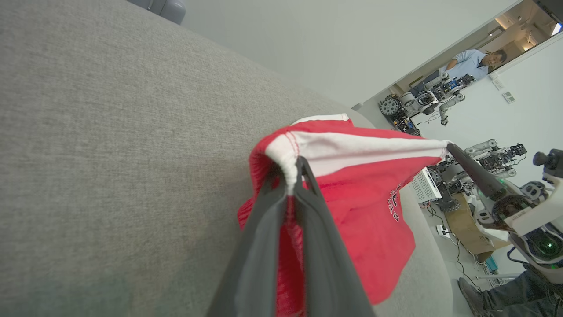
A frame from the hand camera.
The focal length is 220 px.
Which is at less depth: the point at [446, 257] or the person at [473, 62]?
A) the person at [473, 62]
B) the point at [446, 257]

B) the point at [446, 257]

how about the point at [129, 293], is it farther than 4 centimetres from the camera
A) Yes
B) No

A) Yes

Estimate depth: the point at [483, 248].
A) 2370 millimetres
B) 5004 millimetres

A) 2370 millimetres

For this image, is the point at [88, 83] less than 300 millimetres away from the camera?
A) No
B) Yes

B) Yes

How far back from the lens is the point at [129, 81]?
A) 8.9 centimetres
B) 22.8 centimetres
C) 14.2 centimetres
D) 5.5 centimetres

C) 14.2 centimetres

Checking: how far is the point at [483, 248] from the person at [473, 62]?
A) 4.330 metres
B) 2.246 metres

B) 2.246 metres

